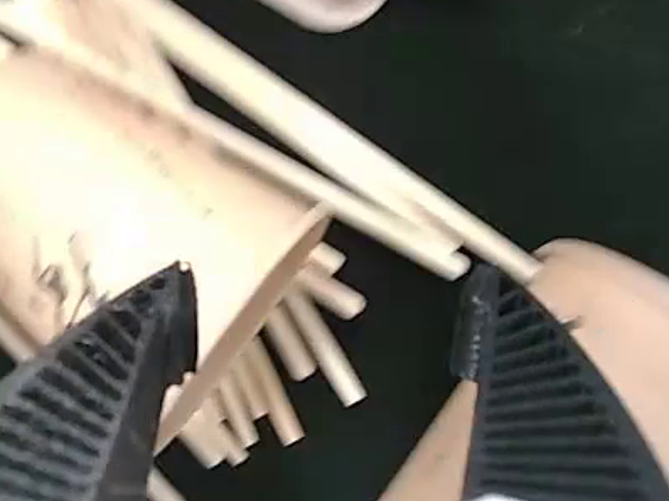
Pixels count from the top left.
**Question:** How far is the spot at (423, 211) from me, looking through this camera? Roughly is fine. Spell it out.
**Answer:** Twenty-four centimetres.

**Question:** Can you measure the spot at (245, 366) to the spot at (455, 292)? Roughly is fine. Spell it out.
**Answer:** Seven centimetres.

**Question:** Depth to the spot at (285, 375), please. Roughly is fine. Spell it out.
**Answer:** Twenty-three centimetres.

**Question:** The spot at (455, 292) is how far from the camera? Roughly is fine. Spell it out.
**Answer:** Twenty-four centimetres.

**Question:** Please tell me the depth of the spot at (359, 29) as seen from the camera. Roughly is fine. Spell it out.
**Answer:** Twenty-four centimetres.

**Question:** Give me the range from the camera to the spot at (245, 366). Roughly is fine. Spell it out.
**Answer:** Twenty-two centimetres.

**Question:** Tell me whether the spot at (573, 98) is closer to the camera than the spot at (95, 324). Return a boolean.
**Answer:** False

